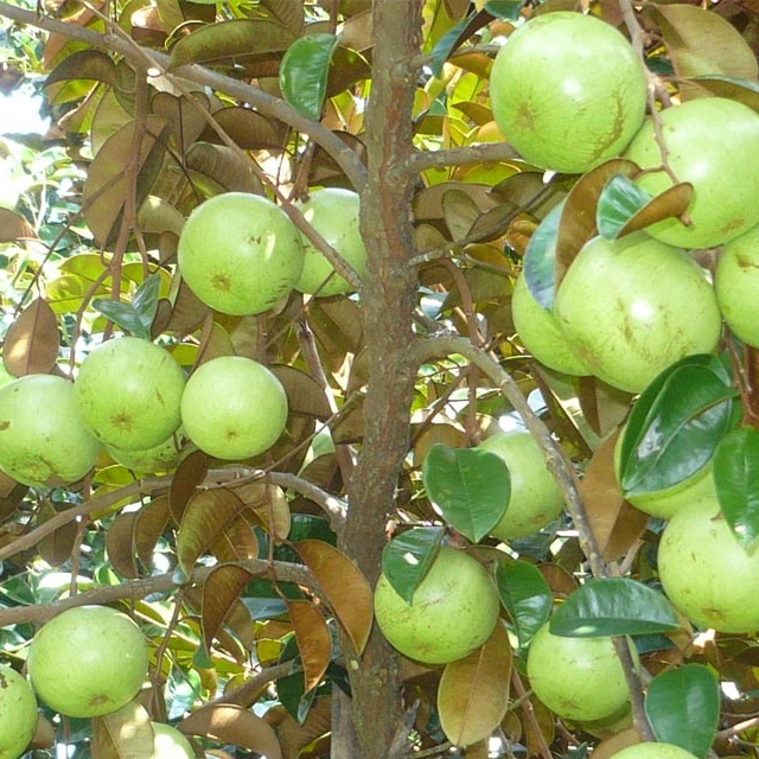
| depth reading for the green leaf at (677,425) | 840 mm |
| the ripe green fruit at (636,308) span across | 82 mm |
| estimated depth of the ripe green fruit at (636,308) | 840 mm |
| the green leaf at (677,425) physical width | 45 mm |
